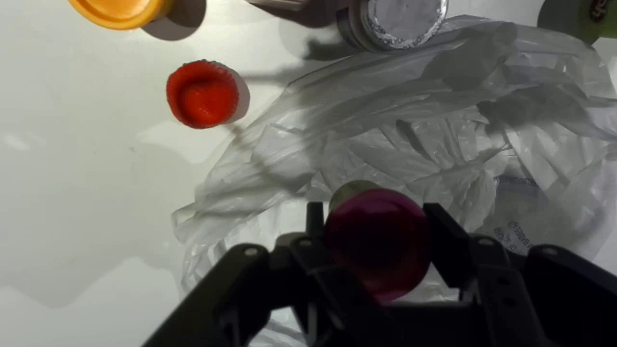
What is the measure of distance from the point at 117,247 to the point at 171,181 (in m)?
0.08

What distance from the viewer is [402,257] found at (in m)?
0.15

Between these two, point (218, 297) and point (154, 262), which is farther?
point (154, 262)

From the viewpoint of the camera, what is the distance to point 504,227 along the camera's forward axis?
27.5 cm

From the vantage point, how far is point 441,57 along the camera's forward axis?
0.771 feet

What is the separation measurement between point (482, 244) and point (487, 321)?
4.9 cm

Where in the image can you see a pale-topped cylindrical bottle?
[407,19]

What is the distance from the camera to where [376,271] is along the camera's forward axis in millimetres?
146

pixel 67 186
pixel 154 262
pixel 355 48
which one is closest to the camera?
pixel 355 48

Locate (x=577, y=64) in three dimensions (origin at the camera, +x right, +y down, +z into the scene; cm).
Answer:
(17.7, -7.3, 23.4)

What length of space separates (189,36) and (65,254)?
21.4 centimetres

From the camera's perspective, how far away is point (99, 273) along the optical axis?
311 millimetres

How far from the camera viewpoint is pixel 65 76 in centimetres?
24.5

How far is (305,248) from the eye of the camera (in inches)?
4.75

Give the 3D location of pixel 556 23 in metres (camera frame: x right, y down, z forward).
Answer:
(0.176, -0.109, 0.252)

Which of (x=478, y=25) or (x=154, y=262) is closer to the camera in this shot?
(x=478, y=25)

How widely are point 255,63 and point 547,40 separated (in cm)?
19.6

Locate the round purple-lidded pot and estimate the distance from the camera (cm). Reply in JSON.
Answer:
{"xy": [378, 248], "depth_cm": 14.5}

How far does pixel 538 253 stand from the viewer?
11.6cm
